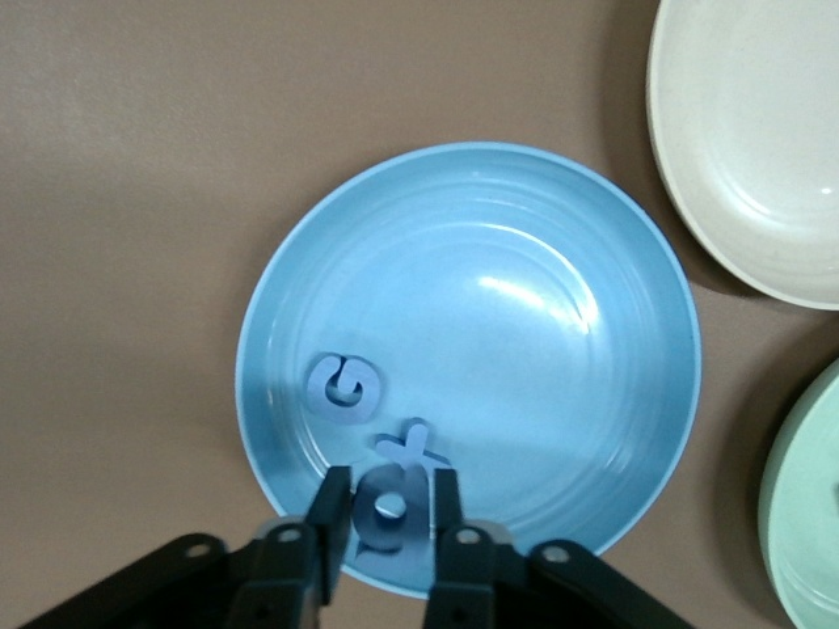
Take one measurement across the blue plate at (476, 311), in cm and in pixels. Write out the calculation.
Physical size ≈ 19.7 cm
Opposite edges: (239, 418), (694, 305)
Size in pixels = √((694 - 239)² + (418 - 305)²) = 469 px
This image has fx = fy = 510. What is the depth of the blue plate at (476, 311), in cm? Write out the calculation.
Distance = focal length · physical size / size in pixels = 510 · 19.7 / 469 = 21.4 cm
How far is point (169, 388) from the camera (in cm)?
22.4
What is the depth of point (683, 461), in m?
0.259
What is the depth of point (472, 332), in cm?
23.1
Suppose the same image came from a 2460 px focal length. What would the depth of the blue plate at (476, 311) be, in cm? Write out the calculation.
Distance = focal length · physical size / size in pixels = 2460 · 19.7 / 469 = 103.3 cm
